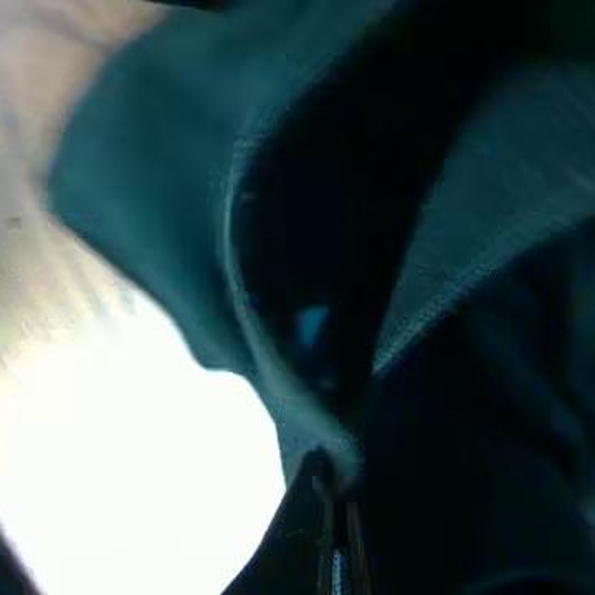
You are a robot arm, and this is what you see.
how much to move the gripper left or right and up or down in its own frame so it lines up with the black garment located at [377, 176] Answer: To line the gripper up with the black garment located at [377, 176] in its own frame, it should move 1.4 centimetres right and 3.2 centimetres up.
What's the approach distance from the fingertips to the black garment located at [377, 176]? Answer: 11.0 centimetres ahead.
